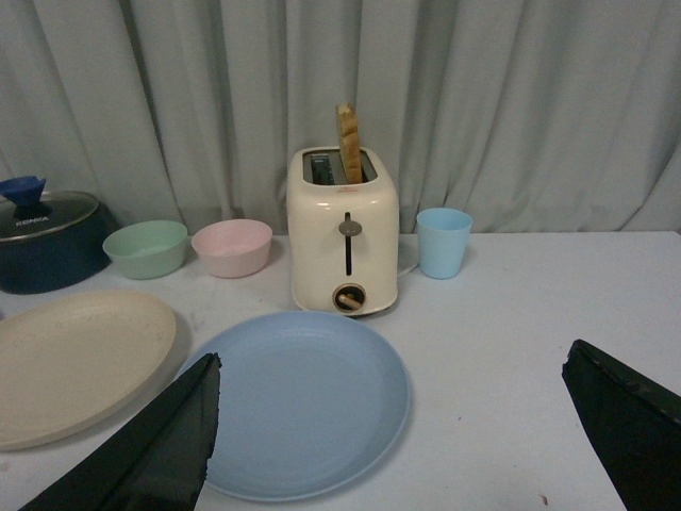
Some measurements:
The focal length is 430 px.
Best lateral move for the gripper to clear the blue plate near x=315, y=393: right.
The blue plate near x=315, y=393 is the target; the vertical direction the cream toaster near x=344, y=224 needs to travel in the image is down.
